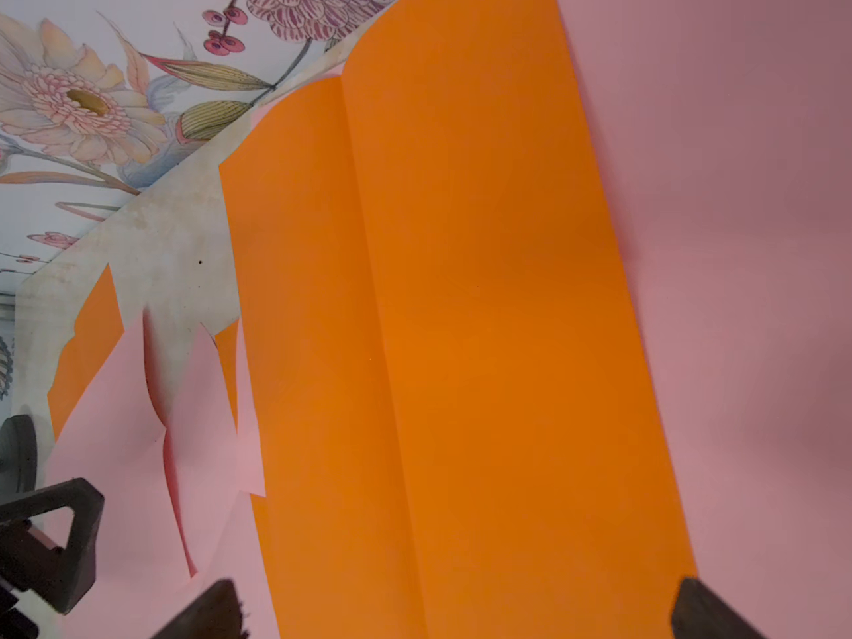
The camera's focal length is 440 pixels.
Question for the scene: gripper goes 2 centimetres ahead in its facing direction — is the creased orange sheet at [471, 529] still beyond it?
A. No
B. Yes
B. Yes
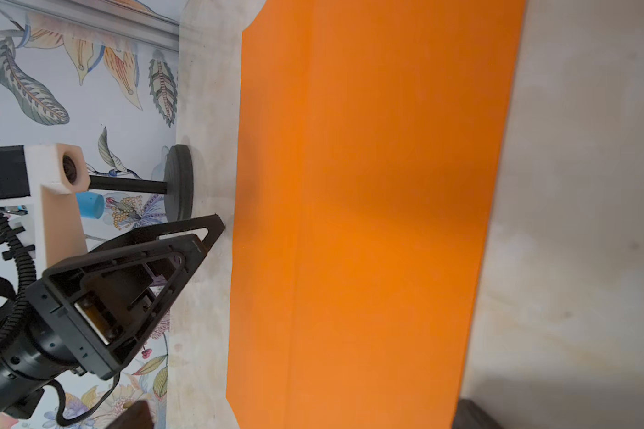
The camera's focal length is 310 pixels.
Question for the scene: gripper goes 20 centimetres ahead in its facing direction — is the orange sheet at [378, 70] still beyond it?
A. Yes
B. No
B. No
